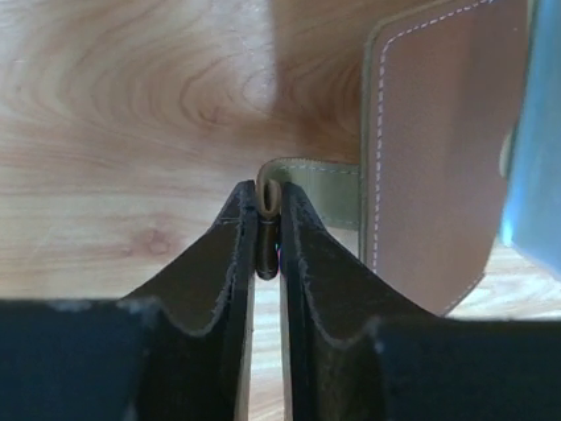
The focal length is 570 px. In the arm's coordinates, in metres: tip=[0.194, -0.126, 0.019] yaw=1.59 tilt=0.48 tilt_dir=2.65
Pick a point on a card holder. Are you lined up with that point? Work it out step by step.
Card holder: at (417, 197)
Going straight down, the gripper lands at: (253, 160)
Error right in the picture ≈ 0.036 m
Error up in the picture ≈ 0.002 m
Picture right, in the arm's axes = (cos(yaw), sin(yaw)) = (cos(1.59), sin(1.59)) = (-0.019, 1.000)
Picture up, in the arm's axes = (-sin(yaw), cos(yaw)) = (-1.000, -0.019)
Move = error right × picture right + error up × picture up = 0.036 × (-0.019, 1.000) + 0.002 × (-1.000, -0.019) = (-0.003, 0.036) m
Target = tip + move = (0.194, -0.126) + (-0.003, 0.036) = (0.191, -0.090) m
Length of the move = √((-0.003)² + 0.036²) = 0.036 m
Lined up (within 0.02 m)? 0.036 ≥ 0.02, so no
